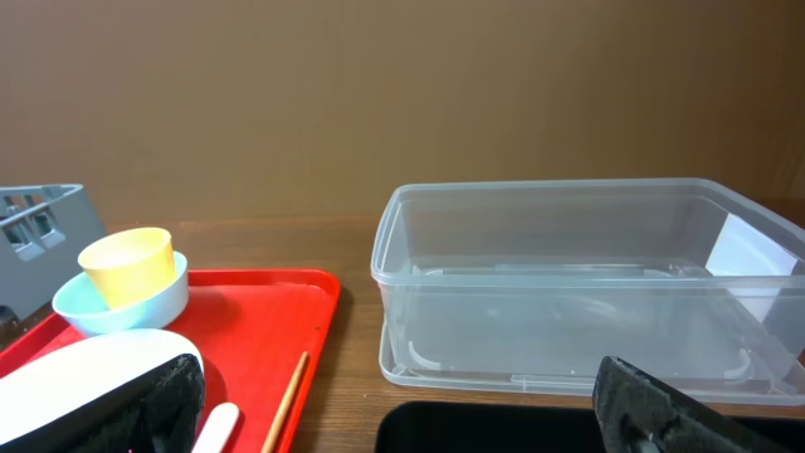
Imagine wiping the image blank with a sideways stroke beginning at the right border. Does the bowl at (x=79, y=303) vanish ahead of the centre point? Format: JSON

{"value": "no"}

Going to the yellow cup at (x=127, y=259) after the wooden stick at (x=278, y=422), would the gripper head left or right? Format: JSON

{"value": "left"}

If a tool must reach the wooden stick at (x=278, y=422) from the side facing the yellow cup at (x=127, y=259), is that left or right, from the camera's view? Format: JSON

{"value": "left"}

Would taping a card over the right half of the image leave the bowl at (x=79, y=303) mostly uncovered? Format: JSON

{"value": "yes"}

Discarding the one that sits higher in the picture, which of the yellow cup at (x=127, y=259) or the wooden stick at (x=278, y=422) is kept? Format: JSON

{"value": "the wooden stick"}

